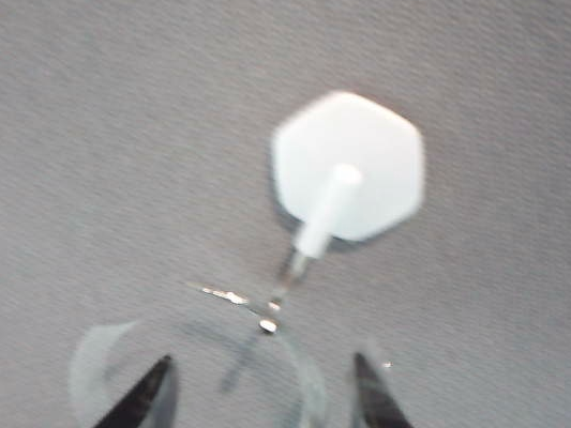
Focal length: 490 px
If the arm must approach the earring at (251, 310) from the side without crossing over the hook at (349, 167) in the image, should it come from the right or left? left
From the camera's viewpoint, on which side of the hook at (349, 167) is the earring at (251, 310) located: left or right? left
